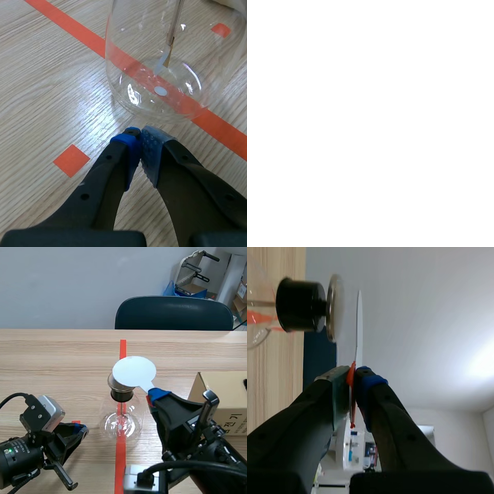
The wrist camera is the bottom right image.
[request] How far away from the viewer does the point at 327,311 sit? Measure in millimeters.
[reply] 130 millimeters
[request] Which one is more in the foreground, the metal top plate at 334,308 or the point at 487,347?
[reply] the metal top plate at 334,308
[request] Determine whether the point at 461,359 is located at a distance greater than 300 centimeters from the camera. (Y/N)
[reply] N
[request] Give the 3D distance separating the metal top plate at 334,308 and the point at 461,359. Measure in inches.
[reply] 69.2 inches
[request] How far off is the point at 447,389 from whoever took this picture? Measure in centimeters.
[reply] 219.7 centimeters
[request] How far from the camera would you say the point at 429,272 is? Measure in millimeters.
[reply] 1035 millimeters
